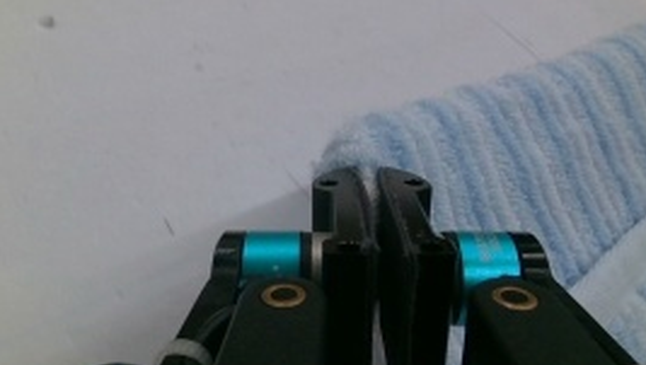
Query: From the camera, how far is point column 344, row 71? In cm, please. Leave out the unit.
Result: 21.3
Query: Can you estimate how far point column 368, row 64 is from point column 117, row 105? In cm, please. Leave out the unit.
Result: 10.1
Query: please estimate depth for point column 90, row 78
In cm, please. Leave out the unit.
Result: 18.2
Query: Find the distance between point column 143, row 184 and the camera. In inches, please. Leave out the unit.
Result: 6.3
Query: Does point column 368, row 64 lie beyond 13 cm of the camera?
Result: Yes.
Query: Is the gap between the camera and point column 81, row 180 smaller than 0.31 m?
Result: Yes.
